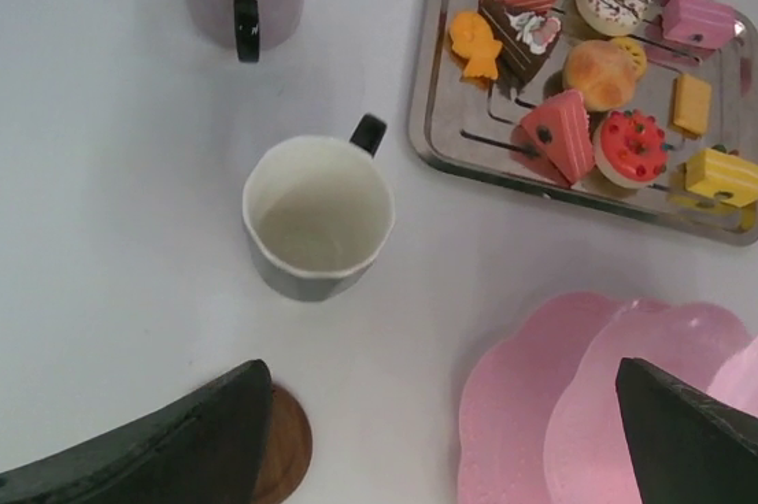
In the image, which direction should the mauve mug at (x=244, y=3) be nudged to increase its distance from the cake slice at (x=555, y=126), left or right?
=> Left
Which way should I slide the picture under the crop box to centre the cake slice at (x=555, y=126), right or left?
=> Left
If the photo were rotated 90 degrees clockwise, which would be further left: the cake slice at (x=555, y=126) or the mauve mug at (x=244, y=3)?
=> The cake slice
